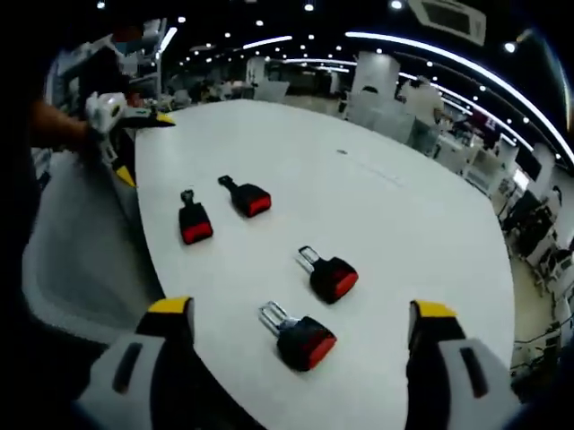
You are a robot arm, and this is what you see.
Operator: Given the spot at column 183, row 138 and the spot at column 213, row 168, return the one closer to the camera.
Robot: spot at column 213, row 168
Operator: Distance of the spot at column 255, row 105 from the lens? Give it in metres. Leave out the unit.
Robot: 1.3
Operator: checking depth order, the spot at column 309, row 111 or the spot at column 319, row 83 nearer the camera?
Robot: spot at column 309, row 111
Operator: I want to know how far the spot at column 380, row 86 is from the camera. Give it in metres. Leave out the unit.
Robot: 3.7
